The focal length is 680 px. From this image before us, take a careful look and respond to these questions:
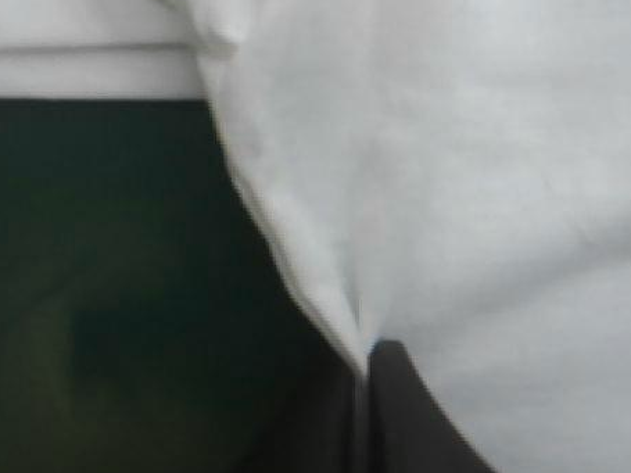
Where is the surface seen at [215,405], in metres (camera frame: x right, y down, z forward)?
(-0.018, 0.031, 0.129)

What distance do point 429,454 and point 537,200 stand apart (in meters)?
0.055

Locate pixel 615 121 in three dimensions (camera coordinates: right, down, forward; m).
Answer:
(0.052, -0.020, 0.117)

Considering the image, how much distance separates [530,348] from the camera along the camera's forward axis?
12.3 centimetres

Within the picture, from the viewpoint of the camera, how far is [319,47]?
11.6 cm

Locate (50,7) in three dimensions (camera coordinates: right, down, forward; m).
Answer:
(-0.044, -0.038, 0.117)

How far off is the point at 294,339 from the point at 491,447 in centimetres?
4.1

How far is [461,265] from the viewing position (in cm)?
12.0

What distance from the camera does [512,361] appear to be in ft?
0.404

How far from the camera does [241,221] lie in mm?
123

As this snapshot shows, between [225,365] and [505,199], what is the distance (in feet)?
0.193

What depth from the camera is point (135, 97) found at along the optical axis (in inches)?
4.74

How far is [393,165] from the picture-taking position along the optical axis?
0.393ft

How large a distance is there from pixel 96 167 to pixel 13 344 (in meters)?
0.036

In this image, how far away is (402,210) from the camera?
4.75 inches

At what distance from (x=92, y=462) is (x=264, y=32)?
8.4 cm

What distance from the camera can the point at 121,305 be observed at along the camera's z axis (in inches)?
4.98
